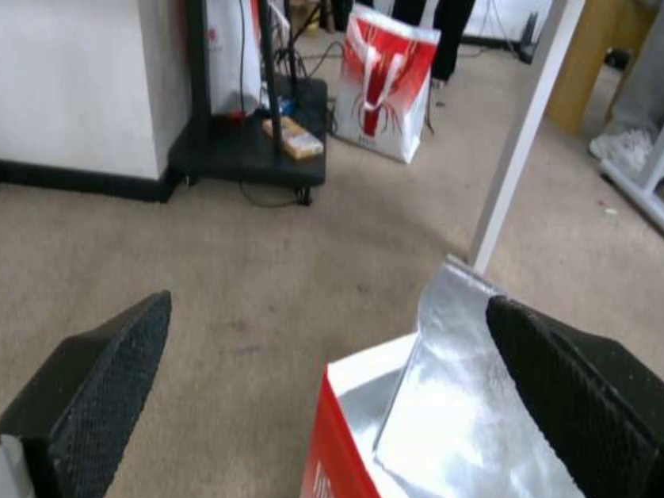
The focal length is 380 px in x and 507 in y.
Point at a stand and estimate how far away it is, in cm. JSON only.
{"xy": [218, 147], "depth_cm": 103.3}
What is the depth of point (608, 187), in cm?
128.9
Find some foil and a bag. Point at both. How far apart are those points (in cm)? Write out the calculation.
Foil: pixel (460, 445), depth ≈ 43.6 cm
Bag: pixel (389, 54), depth ≈ 114.4 cm
Offset in the image plane ≈ 66.8 cm
Depth offset = 114.4 − 43.6 = 70.8 cm
Straight-line distance = √(offset in the image plane² + depth offset²) = √(66.8² + 70.8²) = 97.3 cm
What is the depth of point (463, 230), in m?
1.031
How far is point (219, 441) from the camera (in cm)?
56.6
